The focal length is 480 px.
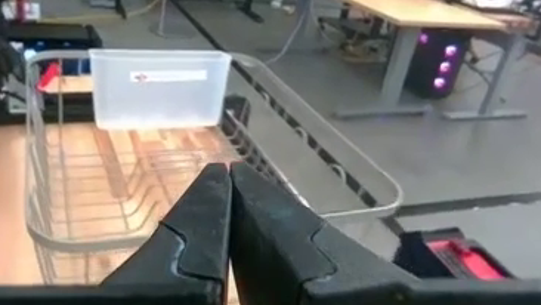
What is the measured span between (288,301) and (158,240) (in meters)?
0.020

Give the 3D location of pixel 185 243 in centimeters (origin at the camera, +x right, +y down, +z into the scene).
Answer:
(-1.2, 1.3, 6.9)

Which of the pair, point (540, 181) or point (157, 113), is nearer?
point (157, 113)

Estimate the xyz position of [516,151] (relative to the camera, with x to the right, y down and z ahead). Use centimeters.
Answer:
(141.4, -1.7, 305.9)

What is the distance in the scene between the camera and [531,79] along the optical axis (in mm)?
4425

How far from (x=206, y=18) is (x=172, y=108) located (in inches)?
153.96

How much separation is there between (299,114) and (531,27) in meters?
2.945

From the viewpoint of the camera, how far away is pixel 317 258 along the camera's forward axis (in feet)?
0.223

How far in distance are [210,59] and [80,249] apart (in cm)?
37.1

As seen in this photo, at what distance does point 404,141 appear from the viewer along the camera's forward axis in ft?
9.505

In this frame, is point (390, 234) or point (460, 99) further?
point (460, 99)

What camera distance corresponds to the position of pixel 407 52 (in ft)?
9.832

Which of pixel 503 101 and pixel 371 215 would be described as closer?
pixel 371 215

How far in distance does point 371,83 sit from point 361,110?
1.820 feet

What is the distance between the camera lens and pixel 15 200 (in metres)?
0.538

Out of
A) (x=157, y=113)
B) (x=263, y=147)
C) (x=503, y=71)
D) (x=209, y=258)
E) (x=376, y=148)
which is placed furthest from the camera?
(x=503, y=71)

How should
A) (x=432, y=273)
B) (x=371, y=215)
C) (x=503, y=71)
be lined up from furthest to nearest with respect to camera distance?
(x=503, y=71) → (x=432, y=273) → (x=371, y=215)

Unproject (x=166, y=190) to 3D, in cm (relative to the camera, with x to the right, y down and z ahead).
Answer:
(-13.6, 4.9, 61.9)

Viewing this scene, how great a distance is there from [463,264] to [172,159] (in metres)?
0.968

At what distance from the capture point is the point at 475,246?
145.5cm

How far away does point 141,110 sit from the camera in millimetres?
629

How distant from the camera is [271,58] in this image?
3695mm

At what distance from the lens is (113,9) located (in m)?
4.013
